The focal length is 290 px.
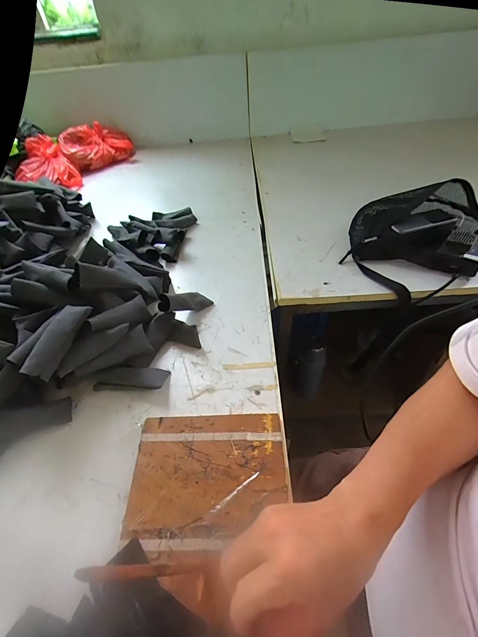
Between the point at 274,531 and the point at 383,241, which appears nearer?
the point at 274,531

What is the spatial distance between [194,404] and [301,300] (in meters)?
0.262

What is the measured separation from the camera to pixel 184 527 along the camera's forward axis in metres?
0.305

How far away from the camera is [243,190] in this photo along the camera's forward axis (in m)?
0.801

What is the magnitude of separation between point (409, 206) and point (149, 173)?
77.6cm

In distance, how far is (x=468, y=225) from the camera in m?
0.601

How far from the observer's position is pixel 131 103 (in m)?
1.010

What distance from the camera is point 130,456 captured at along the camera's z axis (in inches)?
14.53

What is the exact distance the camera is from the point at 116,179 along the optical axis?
932mm

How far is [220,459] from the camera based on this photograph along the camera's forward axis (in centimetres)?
34.6

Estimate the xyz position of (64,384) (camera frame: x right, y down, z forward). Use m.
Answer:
(-0.251, 0.095, 0.418)

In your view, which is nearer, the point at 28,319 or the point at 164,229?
the point at 28,319

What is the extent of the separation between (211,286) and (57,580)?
441 mm

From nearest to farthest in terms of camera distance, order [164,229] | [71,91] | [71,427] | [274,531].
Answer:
[274,531] < [71,427] < [164,229] < [71,91]

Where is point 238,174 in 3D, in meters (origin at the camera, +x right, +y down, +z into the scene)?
(-0.002, -0.422, 0.853)

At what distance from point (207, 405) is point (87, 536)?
0.618 feet

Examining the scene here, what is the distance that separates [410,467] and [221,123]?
1.114m

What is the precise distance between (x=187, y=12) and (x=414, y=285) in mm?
1052

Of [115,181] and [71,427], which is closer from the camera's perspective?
[71,427]

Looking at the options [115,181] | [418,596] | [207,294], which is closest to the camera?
[418,596]

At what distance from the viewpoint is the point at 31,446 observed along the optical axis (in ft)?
1.257

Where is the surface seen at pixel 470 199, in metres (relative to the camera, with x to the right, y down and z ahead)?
(0.461, -0.237, 0.581)

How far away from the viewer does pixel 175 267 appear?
2.013 ft
